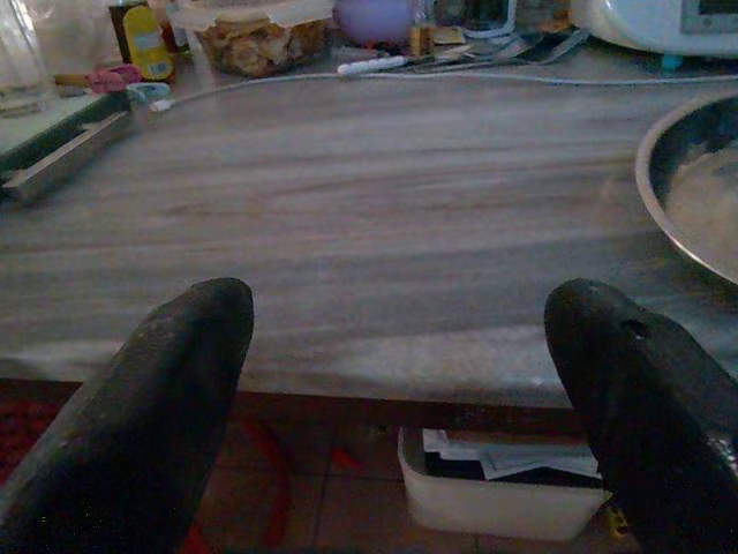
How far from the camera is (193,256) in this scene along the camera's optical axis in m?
0.242

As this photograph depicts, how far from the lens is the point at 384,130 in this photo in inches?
14.12

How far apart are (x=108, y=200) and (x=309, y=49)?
30.5cm

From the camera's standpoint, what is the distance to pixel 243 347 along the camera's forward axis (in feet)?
0.331

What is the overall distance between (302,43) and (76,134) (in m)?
0.243

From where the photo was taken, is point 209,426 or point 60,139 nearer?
point 209,426

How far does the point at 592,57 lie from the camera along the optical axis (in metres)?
0.480

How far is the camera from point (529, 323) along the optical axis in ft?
0.617

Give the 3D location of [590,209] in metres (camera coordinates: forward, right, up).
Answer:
(0.251, 0.116, 0.036)

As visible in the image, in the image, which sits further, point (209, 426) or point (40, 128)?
point (40, 128)

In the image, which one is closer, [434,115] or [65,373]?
[65,373]

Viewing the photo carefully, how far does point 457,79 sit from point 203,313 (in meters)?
0.432

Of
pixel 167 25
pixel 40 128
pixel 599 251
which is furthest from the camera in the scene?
pixel 167 25

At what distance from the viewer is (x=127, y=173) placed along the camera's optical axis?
1.080 feet

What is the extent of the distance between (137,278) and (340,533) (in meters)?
0.706

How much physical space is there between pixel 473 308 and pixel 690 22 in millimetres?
404

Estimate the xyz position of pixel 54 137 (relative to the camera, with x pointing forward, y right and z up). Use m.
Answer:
(0.353, -0.238, 0.104)

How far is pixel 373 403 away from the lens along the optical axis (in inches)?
7.05

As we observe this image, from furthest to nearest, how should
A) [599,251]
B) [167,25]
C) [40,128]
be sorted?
[167,25] > [40,128] > [599,251]

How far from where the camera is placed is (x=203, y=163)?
334 millimetres

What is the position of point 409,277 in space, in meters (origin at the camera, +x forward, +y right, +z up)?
(0.216, 0.017, 0.000)

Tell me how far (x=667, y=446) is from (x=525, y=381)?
10.7cm

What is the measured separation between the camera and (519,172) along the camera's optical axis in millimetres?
290
